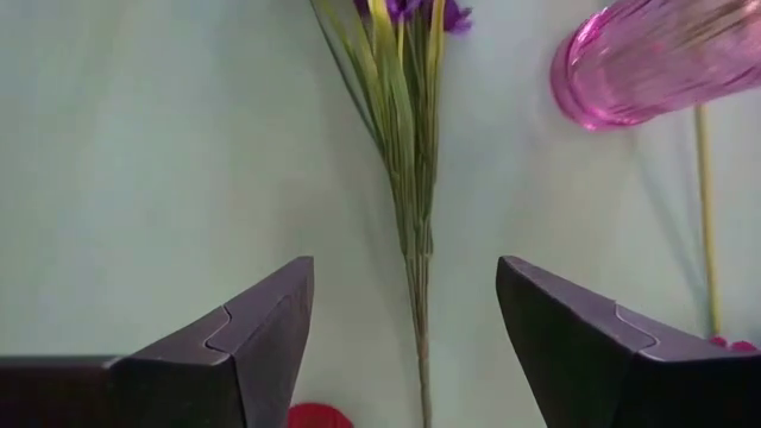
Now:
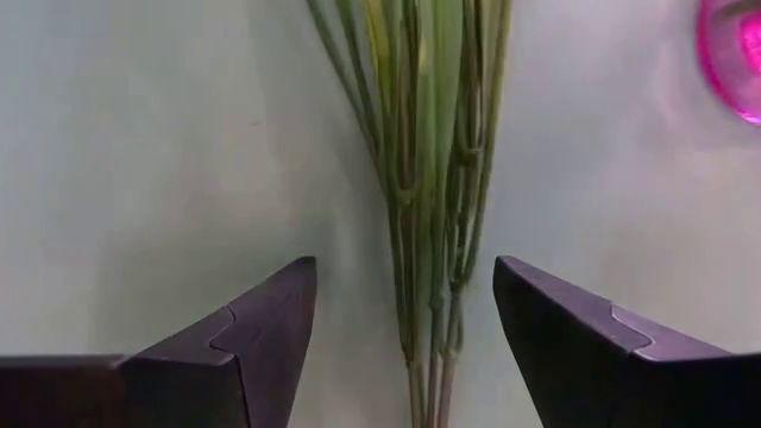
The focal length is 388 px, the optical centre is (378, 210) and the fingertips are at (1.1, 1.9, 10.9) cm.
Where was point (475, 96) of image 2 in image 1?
[425, 119]
